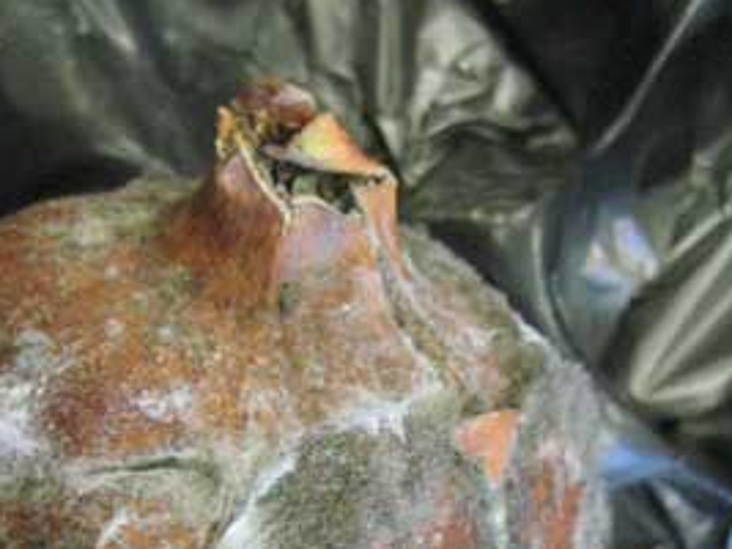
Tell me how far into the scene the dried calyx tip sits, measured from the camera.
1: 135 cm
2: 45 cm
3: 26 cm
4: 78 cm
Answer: 3
